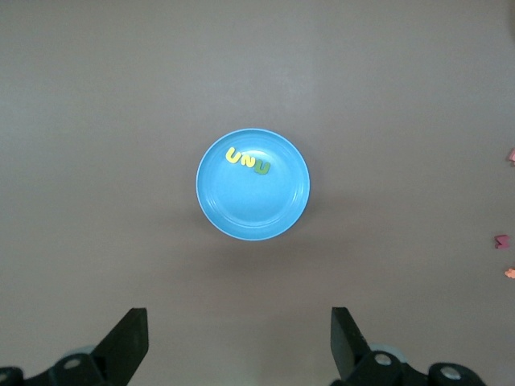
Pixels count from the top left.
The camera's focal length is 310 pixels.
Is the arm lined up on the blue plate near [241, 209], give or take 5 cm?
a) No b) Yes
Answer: b
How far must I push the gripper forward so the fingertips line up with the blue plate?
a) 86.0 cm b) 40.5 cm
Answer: b
